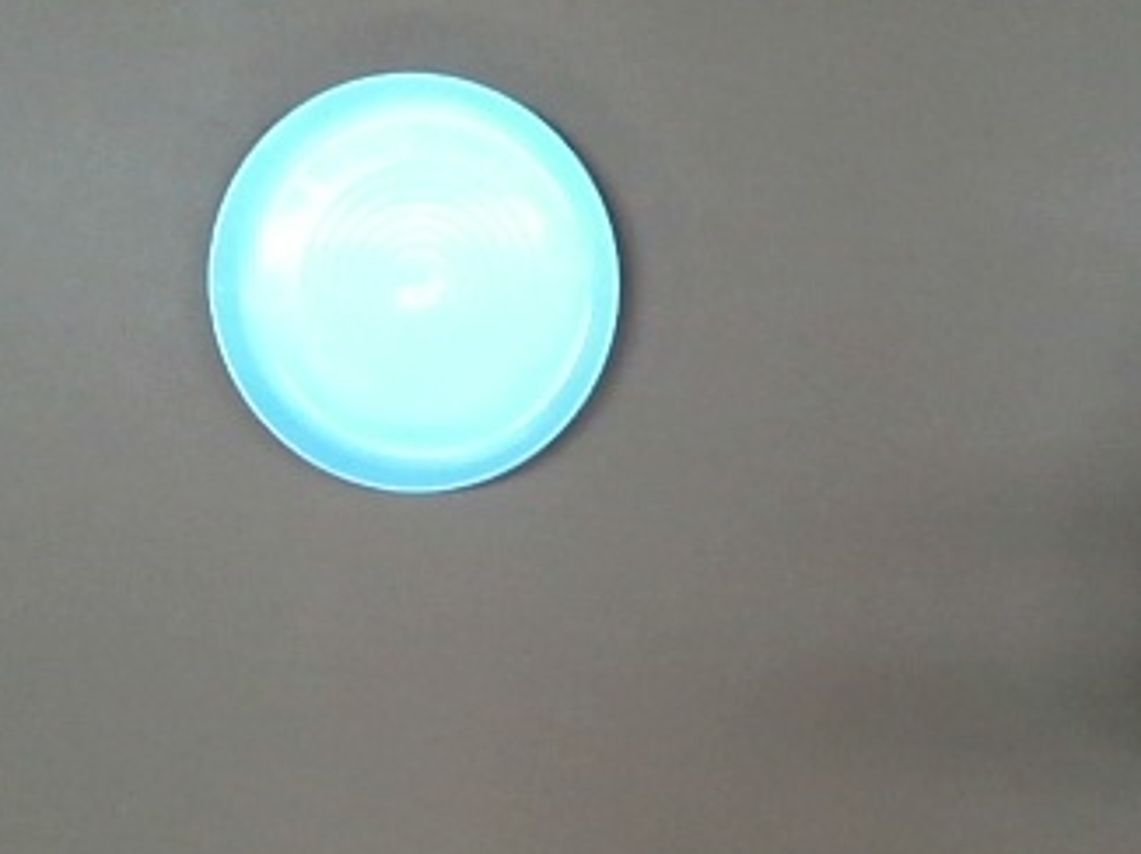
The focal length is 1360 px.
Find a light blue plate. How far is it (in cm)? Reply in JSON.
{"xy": [414, 267], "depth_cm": 61.4}
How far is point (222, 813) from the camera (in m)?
0.664
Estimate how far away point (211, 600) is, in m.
0.649
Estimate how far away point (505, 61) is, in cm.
60.8
